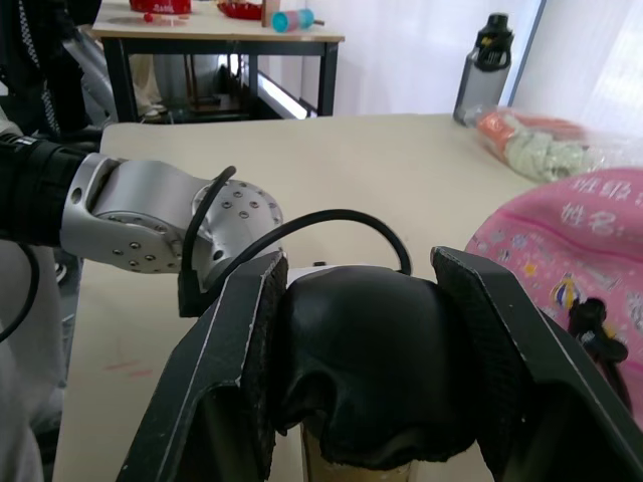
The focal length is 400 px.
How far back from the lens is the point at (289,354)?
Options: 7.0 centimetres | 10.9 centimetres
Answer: 7.0 centimetres
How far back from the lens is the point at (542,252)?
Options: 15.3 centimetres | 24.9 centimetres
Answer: 24.9 centimetres
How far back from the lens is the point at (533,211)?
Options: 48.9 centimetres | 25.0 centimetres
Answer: 25.0 centimetres
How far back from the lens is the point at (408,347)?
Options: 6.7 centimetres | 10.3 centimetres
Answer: 6.7 centimetres
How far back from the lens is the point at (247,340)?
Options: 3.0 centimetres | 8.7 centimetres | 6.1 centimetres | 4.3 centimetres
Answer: 6.1 centimetres
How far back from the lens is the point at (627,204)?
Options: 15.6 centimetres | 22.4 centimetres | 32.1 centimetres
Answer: 22.4 centimetres
